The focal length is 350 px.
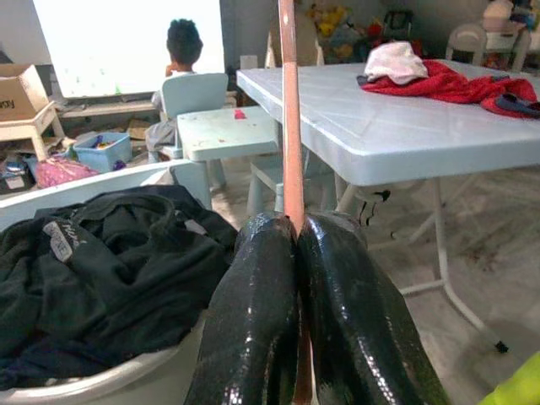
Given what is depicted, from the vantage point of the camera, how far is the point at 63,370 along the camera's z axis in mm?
336

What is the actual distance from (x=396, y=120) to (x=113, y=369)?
1.716 ft

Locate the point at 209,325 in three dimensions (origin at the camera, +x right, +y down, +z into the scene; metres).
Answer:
(-0.011, 0.023, 0.062)

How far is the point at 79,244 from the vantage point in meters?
0.427

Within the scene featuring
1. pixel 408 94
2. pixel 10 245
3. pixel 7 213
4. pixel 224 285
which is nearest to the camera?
pixel 224 285

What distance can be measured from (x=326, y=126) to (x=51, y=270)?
0.420 m

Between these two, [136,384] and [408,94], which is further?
[408,94]

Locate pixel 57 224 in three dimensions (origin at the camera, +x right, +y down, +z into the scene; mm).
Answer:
(-285, 30, 450)

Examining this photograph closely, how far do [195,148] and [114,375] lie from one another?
0.990 m

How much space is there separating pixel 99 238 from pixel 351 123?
16.30 inches

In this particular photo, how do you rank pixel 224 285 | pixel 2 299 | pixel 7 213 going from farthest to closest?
1. pixel 7 213
2. pixel 2 299
3. pixel 224 285

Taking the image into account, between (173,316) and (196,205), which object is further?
(196,205)

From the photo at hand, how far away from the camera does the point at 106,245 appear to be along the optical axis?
0.424m

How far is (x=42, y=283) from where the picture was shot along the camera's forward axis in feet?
1.274

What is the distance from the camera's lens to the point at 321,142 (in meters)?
0.524

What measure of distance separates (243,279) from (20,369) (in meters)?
0.385

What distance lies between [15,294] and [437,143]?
1.726 feet

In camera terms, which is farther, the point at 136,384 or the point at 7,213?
the point at 7,213

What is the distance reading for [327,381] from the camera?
61 mm

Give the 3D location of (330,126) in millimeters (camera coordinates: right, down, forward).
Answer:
(91, -116, 525)

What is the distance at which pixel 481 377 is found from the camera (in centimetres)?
97.6

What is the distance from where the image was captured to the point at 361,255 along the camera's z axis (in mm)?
69

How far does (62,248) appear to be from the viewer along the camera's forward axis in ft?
1.403
